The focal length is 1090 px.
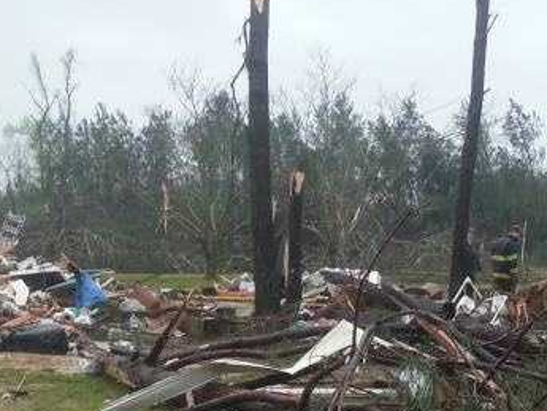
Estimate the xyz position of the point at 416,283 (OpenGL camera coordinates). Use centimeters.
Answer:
(299, -163, -2279)

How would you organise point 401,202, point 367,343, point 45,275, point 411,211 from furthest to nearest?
1. point 401,202
2. point 45,275
3. point 411,211
4. point 367,343

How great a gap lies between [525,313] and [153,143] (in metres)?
37.1

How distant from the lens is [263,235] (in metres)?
12.7

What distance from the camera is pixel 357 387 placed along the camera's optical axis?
264 inches

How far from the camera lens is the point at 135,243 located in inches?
1406

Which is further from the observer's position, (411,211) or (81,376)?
(81,376)

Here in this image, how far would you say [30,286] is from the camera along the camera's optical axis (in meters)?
20.4

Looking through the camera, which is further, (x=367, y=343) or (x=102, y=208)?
(x=102, y=208)

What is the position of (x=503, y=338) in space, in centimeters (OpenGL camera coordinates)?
(118, -69, -559)

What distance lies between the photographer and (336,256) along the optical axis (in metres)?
27.0

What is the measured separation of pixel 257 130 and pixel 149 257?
2217cm

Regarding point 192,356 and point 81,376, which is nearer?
point 192,356

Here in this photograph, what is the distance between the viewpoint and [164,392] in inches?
340

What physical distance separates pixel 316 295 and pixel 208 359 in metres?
7.17

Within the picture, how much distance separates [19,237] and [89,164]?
23.4 ft

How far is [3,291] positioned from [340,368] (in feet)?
40.0

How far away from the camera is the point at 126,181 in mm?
41437

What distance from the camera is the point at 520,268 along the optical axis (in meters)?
17.8

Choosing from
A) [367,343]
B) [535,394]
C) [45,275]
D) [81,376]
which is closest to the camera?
[535,394]

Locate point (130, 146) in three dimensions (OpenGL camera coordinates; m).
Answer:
(-5.82, 2.39, -44.18)

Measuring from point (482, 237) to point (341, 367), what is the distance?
33875 millimetres

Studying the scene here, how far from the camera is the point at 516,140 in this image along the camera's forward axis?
4845 cm
